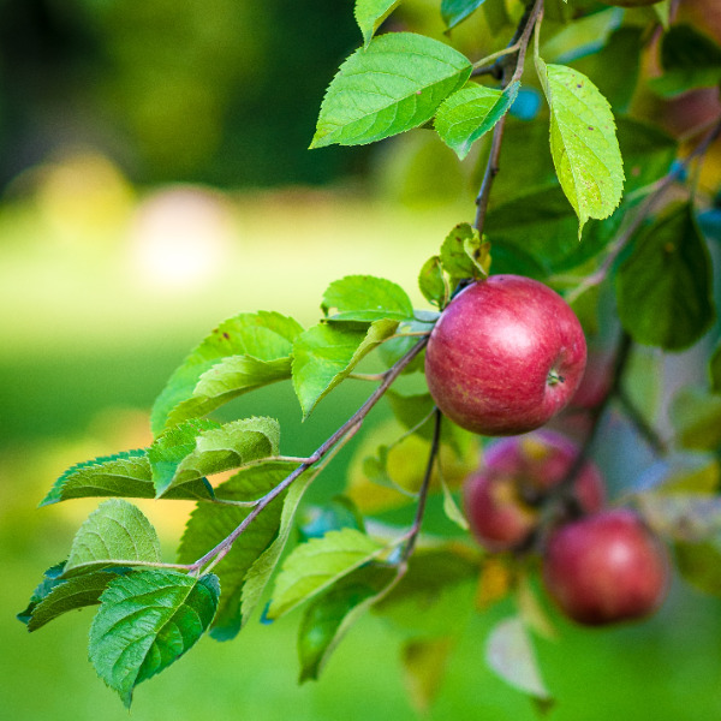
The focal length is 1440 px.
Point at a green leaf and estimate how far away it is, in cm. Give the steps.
Position in the image: (582, 143)
Opposite edges: (560, 66), (601, 218)
Size in pixels = √((601 − 560)² + (218 − 66)²) = 157 px
True size ≈ 6.7 cm
Distance from the camera = focal length × true size ÷ size in pixels = 1440 × 6.7 ÷ 157 = 61.5 cm
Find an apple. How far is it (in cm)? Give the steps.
Position in the image: (505, 356)
Opposite edges: (447, 416), (560, 297)
Size in pixels = √((560 − 447)² + (416 − 297)²) = 164 px
True size ≈ 7.7 cm
Distance from the camera = focal length × true size ÷ size in pixels = 1440 × 7.7 ÷ 164 = 67.6 cm
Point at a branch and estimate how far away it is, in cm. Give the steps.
Position in the image: (311, 459)
Opposite edges: (191, 572), (427, 341)
Size in pixels = √((427 − 191)² + (572 − 341)²) = 330 px
True size ≈ 14.5 cm
Distance from the camera = focal length × true size ÷ size in pixels = 1440 × 14.5 ÷ 330 = 63.3 cm
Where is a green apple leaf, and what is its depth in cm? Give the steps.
Position in the image: (245, 543)
Opposite edges: (210, 635), (257, 465)
Size in pixels = √((257 − 210)² + (635 − 465)²) = 176 px
True size ≈ 8.2 cm
Distance from the camera = focal length × true size ÷ size in pixels = 1440 × 8.2 ÷ 176 = 67.1 cm
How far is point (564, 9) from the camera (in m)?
0.766
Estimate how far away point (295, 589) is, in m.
0.710
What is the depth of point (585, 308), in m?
0.959
